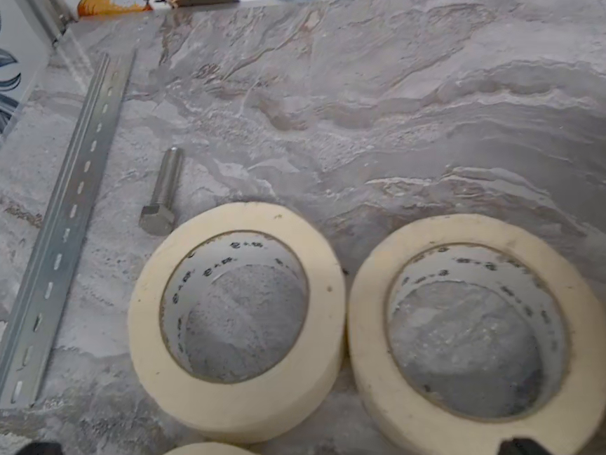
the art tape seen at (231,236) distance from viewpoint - 27.1 centimetres
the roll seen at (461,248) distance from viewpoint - 24.1 centimetres
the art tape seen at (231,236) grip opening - 11.3 centimetres
